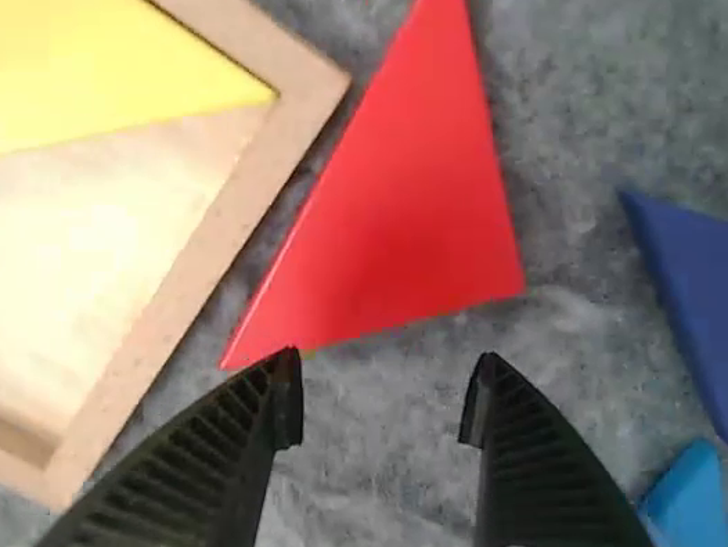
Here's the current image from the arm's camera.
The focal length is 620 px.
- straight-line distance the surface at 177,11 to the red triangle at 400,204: 6 centimeters
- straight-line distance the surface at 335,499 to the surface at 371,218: 8 centimeters
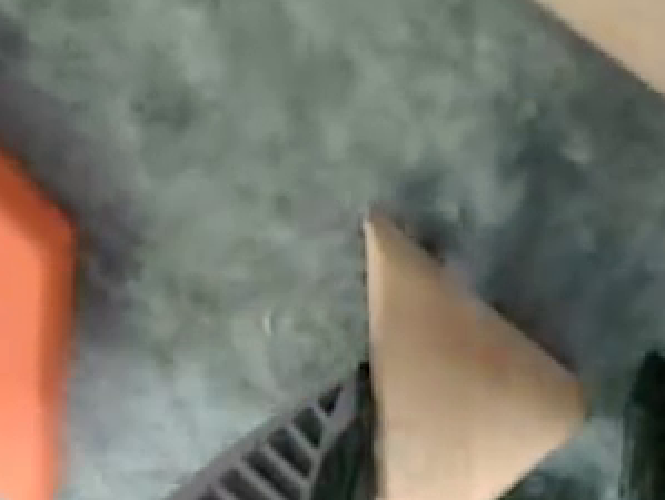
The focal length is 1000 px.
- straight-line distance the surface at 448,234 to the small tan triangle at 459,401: 2 centimeters
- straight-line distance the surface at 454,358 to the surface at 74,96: 5 centimeters
